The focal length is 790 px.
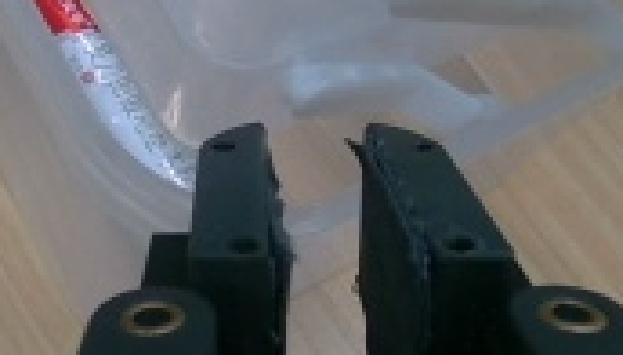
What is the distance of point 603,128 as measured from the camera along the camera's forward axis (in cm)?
31.8

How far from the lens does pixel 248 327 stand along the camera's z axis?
77mm

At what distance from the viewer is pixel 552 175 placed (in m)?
0.30

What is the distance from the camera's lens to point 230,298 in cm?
7.6

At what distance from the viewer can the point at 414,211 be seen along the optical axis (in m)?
0.08

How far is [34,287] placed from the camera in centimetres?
21.6

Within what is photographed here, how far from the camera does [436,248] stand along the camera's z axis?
77 millimetres

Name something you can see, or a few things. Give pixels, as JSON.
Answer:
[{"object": "red-and-white tube", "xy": [88, 63]}]

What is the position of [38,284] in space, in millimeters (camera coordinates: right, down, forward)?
(-77, 30, 217)

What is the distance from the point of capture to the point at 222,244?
78 millimetres

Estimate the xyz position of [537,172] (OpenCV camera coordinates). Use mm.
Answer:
(82, -2, 297)
